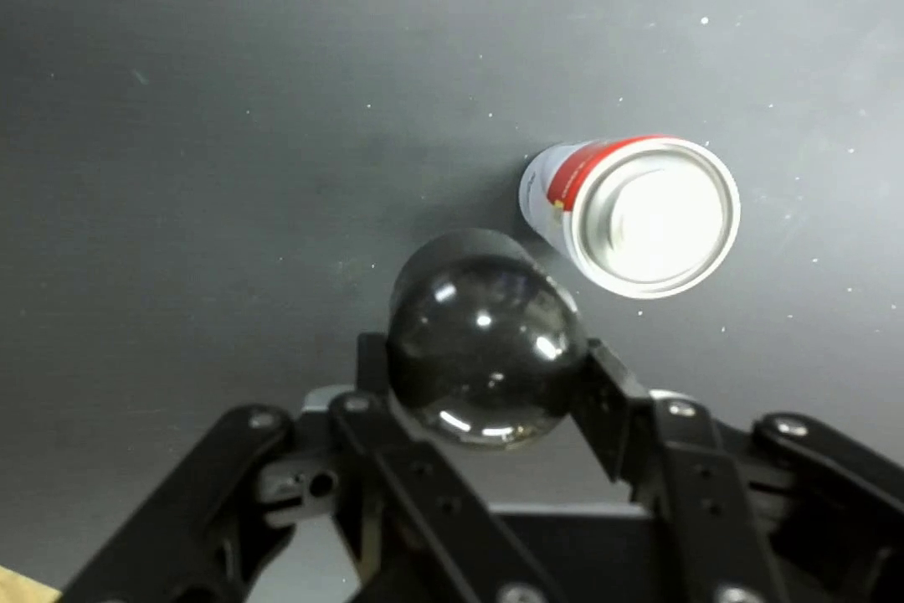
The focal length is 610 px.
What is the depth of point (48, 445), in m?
0.414
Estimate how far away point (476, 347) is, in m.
0.146
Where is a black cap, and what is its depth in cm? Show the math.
Position in the image: (488, 335)
Endpoints: (390, 310), (577, 367)
Apparent size = sqrt((577 - 390)**2 + (367 - 310)**2) = 195 px
Actual size ~ 4.8 cm
Distance from the camera = focal length * actual size / apparent size = 610 * 4.8 / 195 = 15.0 cm
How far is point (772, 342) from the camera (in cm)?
34.3
